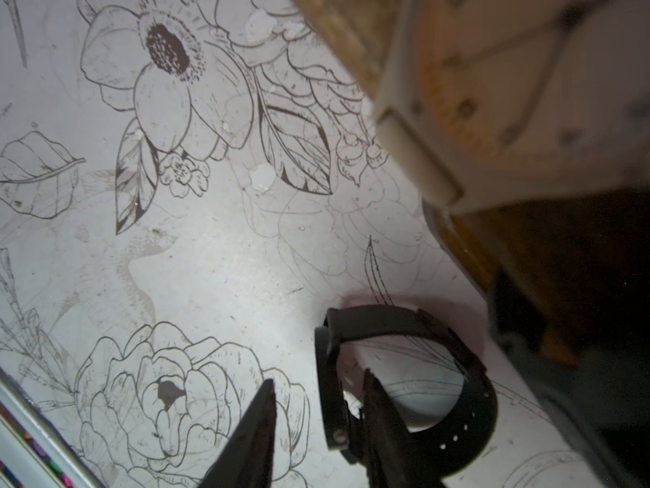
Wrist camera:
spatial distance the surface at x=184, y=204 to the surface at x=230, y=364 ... 7.6 cm
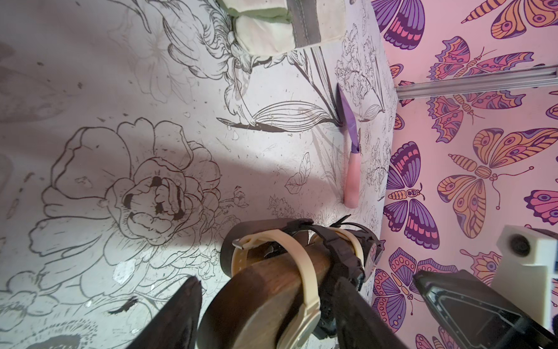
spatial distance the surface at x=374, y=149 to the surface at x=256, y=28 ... 48.9 cm
